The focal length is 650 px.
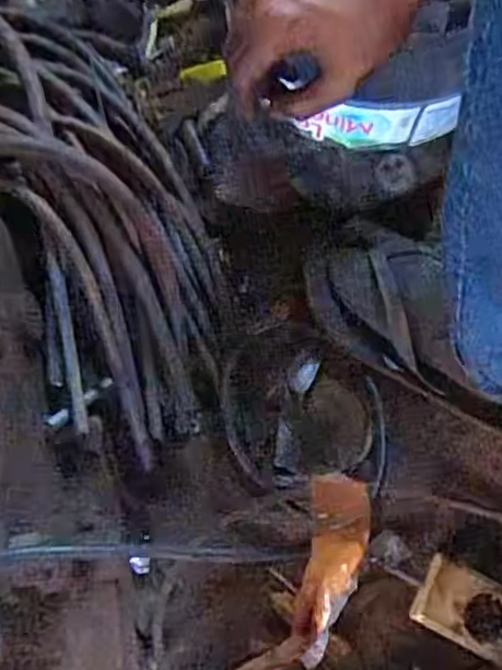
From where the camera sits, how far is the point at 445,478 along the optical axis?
602 mm

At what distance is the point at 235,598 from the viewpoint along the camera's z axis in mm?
586

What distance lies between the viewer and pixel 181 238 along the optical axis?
0.636m

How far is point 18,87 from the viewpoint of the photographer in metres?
0.594

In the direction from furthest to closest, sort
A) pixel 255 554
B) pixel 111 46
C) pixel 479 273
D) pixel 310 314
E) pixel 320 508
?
1. pixel 111 46
2. pixel 310 314
3. pixel 255 554
4. pixel 320 508
5. pixel 479 273

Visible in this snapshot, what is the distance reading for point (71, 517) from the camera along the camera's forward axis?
54.6 cm

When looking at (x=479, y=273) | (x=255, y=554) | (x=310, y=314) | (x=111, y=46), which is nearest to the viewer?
(x=479, y=273)

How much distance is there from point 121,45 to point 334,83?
42.8 cm

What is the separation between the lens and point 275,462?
60.5 cm

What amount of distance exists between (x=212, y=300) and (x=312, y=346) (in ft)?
0.351

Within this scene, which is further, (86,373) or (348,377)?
(348,377)

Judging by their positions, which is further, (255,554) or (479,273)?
(255,554)

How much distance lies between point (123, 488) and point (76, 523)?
0.152 feet

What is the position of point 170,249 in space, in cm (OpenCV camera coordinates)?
(-7.6, -8.2, 63.0)

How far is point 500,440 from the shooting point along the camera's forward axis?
610 mm

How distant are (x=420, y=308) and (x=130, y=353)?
274 mm

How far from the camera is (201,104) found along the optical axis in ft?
2.289

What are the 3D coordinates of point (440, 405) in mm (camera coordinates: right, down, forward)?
(182, 68, 612)

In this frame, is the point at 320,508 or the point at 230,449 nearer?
the point at 320,508

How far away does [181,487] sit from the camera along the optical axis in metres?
0.582

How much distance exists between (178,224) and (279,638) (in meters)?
0.392

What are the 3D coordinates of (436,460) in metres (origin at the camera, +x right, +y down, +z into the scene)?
(0.177, 0.119, 0.605)

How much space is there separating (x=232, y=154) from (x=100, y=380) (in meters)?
0.283
